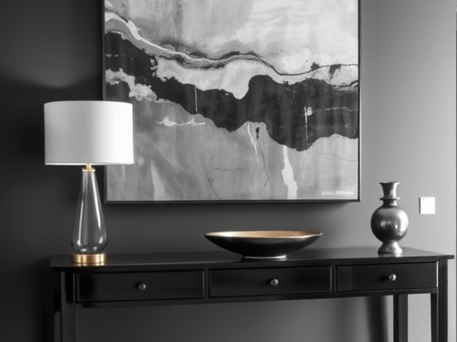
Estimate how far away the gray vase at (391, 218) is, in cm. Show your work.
Edges: (389, 181), (389, 256)
Physical size ≈ 32.6 cm
Size in the image = 256 − 181 = 75 px
Focal length ≈ 850 px
Distance from the camera = focal length × physical size / size in the image = 850 × 32.6 / 75 = 369.5 cm
